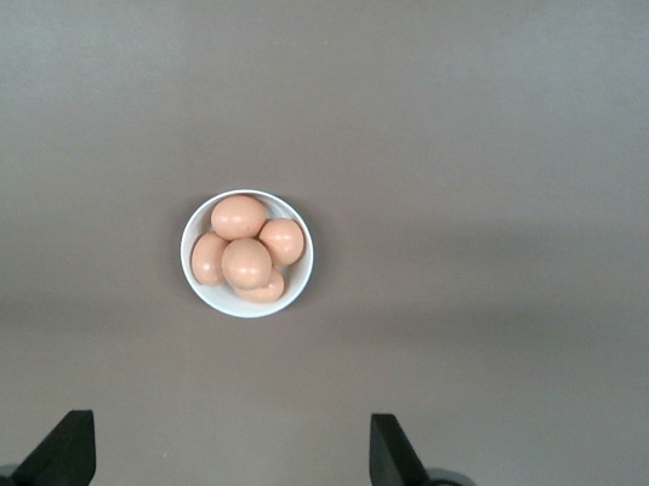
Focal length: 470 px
Claim one says the white bowl near 222,298 is the smaller object; claim two says the egg near 246,263 is the smaller object. Which is right, claim two or claim one?
[a] claim one
[b] claim two
-> b
Would making a life-size cutout of the egg near 246,263 as large as the white bowl near 222,298 really is require scaling it down?
[a] no
[b] yes
-> a
